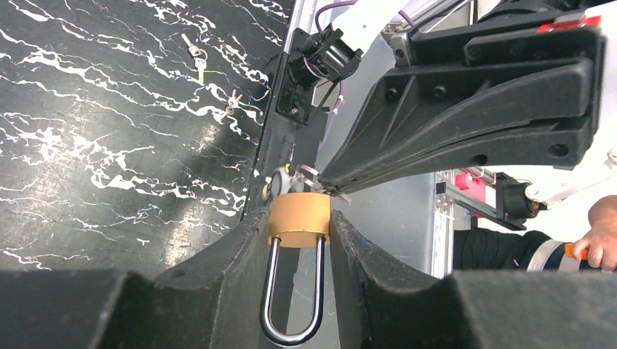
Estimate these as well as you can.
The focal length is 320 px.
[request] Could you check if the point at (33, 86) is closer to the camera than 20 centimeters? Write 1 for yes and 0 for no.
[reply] 0
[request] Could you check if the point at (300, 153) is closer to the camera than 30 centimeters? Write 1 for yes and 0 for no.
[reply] 0
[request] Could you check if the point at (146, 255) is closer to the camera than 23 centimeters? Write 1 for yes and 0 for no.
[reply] 0
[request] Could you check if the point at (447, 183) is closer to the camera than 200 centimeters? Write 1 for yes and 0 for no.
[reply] 1
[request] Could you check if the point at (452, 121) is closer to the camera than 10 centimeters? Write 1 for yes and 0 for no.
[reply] 0
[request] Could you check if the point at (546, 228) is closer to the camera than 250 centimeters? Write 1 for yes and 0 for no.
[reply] 1
